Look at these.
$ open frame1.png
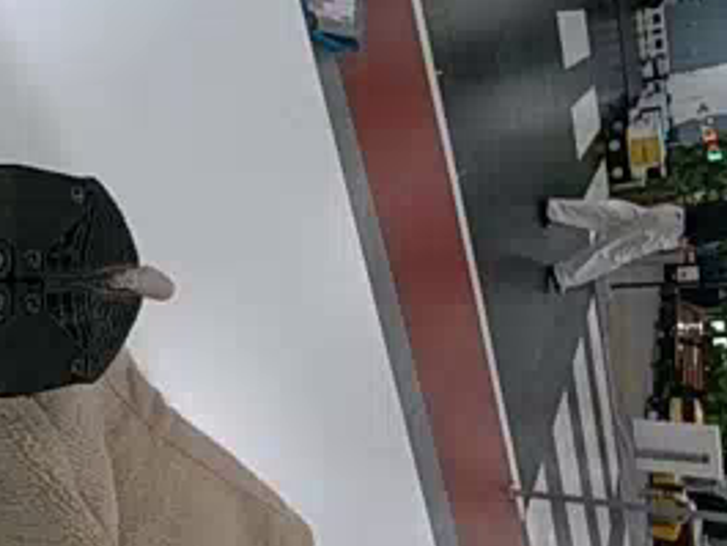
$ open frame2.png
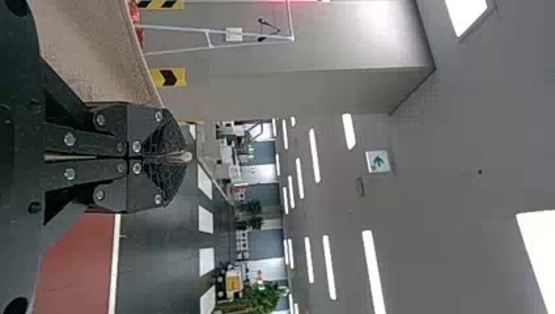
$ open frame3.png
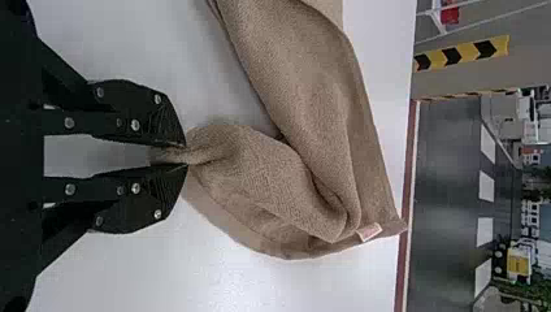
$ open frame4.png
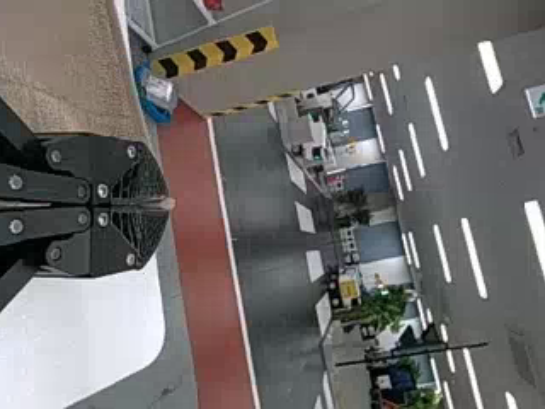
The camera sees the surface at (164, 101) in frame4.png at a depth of 2.1 m.
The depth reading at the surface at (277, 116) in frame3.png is 0.3 m.
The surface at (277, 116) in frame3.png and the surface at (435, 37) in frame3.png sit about 2.1 m from each other.
